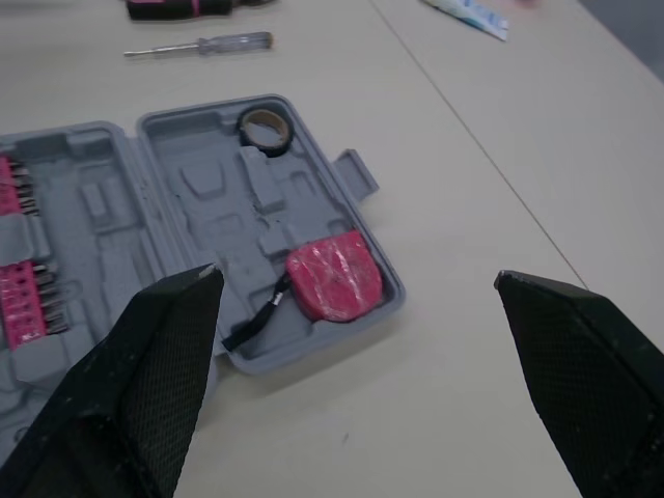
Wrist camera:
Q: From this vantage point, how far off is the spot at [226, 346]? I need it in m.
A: 0.220
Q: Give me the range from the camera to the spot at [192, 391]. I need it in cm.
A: 8.0
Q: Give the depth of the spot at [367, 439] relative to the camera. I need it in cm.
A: 23.6
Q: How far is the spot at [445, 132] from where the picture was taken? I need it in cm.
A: 40.8
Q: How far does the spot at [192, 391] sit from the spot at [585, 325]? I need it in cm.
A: 7.4
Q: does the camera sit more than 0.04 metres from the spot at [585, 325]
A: yep
